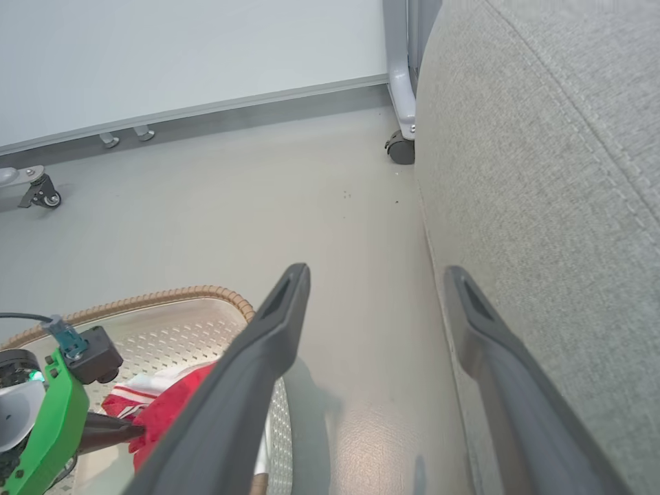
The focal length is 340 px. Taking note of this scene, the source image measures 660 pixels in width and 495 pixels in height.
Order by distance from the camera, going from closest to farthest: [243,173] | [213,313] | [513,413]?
[513,413] → [213,313] → [243,173]

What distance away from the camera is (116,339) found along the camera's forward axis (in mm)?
374

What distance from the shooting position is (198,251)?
0.577m

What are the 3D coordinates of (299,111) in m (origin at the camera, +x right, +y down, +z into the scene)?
(-0.069, -0.309, 0.770)

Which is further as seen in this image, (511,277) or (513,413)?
(511,277)

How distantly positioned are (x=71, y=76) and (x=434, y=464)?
86.9 centimetres

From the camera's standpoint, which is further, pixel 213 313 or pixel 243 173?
pixel 243 173

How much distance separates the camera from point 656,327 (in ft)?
0.291

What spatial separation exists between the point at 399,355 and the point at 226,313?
209mm

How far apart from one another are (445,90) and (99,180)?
77.2 cm

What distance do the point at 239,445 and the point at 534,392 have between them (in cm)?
5.7

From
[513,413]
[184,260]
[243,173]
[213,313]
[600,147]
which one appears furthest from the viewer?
[243,173]

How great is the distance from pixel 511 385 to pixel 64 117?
3.041ft

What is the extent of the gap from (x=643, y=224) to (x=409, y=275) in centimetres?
37.3

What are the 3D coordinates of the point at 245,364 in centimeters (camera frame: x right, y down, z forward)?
(-1.8, 2.5, 7.4)

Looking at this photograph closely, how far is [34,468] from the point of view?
216mm

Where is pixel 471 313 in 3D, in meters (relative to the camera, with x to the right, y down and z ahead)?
(0.036, 0.017, 0.081)

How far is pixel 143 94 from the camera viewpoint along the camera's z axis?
68.9cm

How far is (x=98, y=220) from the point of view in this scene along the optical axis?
26.56 inches

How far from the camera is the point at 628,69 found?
0.410ft

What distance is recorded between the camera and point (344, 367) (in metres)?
0.413

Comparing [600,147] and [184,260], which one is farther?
[184,260]

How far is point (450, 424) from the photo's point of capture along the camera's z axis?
350 mm
